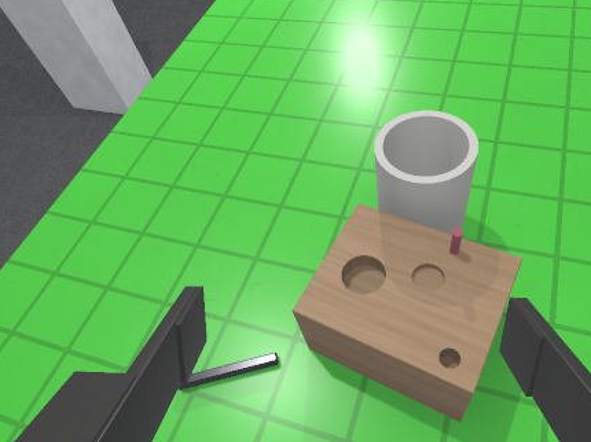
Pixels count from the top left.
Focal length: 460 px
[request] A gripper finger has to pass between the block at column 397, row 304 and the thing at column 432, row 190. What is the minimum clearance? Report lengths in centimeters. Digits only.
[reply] 0.5
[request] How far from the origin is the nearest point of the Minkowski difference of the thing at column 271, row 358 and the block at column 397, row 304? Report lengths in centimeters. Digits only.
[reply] 2.0
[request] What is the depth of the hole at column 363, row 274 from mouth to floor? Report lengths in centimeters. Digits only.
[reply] 1.1
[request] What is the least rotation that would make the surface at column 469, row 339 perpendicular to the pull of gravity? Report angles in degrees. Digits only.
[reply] 0
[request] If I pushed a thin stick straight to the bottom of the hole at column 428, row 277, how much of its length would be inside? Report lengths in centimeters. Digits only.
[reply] 0.4
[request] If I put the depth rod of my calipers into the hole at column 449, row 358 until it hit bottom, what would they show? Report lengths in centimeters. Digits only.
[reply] 1.2
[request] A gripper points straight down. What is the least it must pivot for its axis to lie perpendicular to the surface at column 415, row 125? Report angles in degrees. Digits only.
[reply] 89
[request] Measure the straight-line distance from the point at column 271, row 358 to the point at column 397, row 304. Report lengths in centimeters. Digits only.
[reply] 9.3
